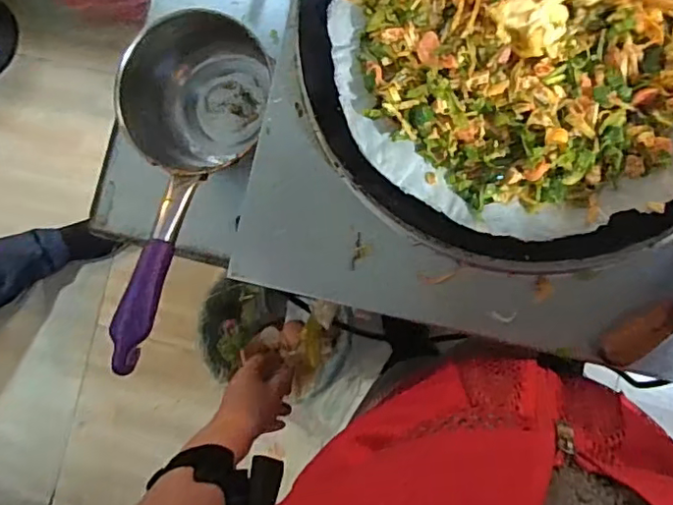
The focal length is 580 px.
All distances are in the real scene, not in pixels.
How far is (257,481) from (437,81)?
1.251ft

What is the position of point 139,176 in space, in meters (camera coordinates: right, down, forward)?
(-0.224, -0.094, 0.704)

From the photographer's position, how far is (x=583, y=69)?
1.367 ft

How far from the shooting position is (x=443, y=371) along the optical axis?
50.9 centimetres

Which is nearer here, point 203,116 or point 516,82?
point 516,82

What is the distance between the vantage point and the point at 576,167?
0.425 m

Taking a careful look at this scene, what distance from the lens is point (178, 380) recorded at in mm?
1523

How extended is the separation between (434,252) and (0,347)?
4.365 ft

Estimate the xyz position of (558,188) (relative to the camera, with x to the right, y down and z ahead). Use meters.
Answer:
(0.175, -0.051, 0.431)

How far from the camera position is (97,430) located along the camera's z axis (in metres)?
1.519

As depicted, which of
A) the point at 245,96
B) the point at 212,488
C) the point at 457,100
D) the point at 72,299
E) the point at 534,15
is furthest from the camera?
the point at 72,299

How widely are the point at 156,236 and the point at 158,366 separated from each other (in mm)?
1042

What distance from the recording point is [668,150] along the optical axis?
420 mm

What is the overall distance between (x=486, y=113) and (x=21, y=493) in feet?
4.882

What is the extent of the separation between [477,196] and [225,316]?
0.726 metres

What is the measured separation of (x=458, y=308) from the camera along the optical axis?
508 millimetres

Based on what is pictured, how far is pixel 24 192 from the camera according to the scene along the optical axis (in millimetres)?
1571

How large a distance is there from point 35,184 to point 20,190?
1.44 inches

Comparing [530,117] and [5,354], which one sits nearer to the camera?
[530,117]

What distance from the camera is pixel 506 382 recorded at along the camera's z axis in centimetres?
44.6

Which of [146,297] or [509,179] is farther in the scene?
[146,297]

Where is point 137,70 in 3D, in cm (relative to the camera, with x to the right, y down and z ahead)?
(-19.7, -18.7, 59.6)

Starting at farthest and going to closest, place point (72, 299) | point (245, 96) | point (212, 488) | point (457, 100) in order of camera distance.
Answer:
point (72, 299) > point (245, 96) > point (212, 488) > point (457, 100)
